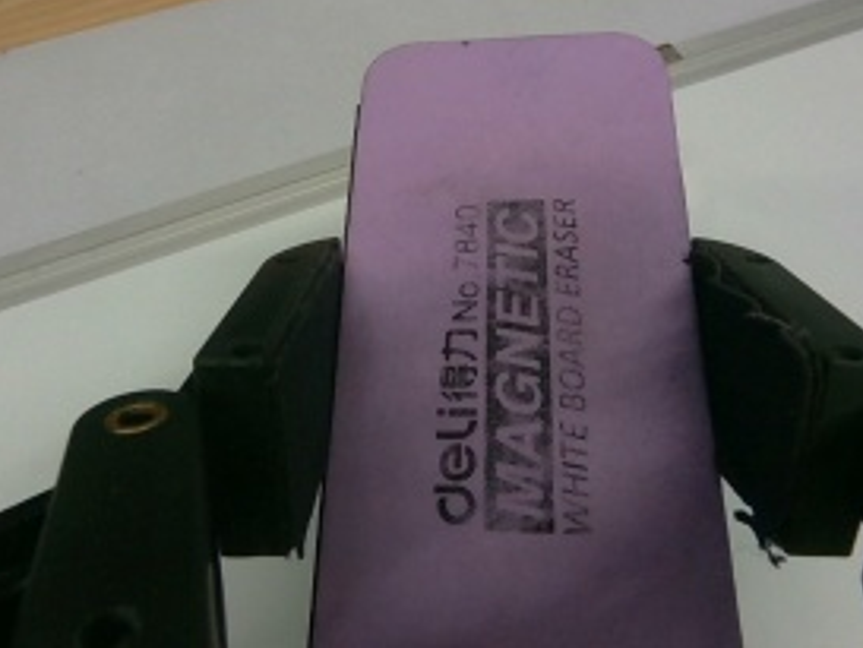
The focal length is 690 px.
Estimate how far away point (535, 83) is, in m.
0.10
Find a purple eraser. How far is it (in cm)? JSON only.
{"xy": [526, 529], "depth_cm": 7.7}
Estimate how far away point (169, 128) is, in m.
0.24
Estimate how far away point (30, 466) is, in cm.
16.5
